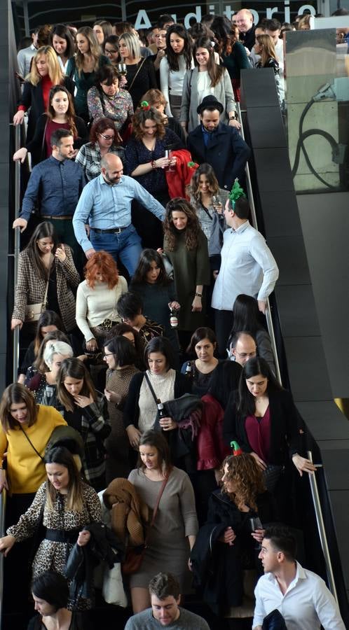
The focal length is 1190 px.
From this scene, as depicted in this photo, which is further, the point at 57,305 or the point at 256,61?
the point at 256,61

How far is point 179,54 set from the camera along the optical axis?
1288cm

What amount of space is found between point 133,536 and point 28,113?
590cm

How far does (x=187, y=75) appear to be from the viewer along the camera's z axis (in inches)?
490

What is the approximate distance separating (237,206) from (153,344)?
1828mm

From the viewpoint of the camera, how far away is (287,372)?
9.73 metres

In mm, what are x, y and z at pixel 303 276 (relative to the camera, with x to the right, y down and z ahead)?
(1149, -346, 10586)

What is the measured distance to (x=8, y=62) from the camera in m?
13.0

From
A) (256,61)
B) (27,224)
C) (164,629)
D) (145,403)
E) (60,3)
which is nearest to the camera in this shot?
(164,629)

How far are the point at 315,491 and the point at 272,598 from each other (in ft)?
4.08

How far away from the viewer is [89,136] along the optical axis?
11.6 metres

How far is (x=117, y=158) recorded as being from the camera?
10617 millimetres

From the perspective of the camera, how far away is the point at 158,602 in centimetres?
680

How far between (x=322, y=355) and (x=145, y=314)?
1.51 m

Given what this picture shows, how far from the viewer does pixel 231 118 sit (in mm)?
12203

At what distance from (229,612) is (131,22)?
16.9 meters

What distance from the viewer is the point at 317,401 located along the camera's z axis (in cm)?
948

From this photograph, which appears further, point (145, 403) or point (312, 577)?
point (145, 403)

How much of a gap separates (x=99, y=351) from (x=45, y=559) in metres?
2.47

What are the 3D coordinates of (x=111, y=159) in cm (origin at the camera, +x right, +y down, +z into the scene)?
(-56, -138, 1056)

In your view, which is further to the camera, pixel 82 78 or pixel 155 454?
pixel 82 78

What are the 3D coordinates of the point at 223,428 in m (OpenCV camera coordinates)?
(0.34, 0.79, 8.31)

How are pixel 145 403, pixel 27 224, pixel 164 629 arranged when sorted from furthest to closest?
pixel 27 224, pixel 145 403, pixel 164 629
